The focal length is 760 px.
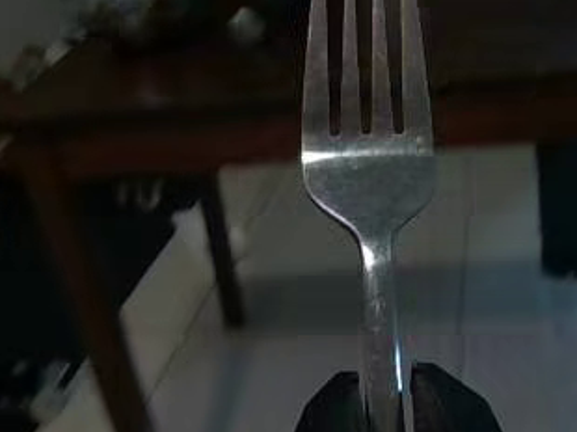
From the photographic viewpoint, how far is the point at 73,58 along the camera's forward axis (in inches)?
33.89

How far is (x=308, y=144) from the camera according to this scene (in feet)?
0.430

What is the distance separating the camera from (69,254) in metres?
0.779

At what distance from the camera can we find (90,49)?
2.891 feet

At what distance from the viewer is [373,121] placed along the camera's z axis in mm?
131

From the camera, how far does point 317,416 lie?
88 mm
